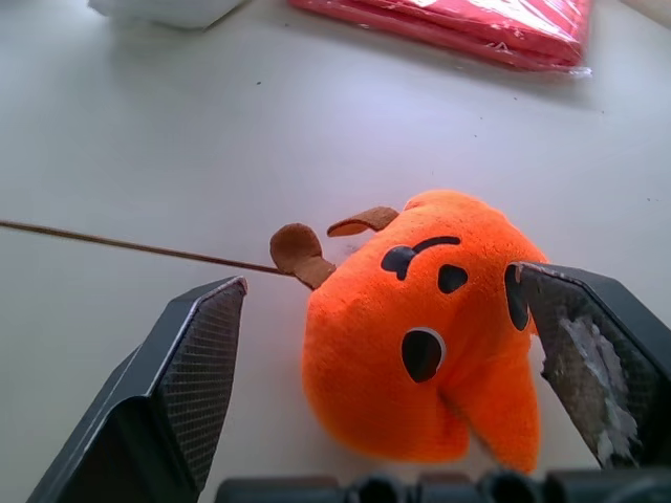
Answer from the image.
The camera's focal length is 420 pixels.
Does a 3 cm opening suffice to grasp the orange toy across its width?
Answer: no
How far away from the viewer does the orange toy sit? Answer in centimeters. Reply in plain English.
Answer: It's roughly 11.2 cm from the lens.
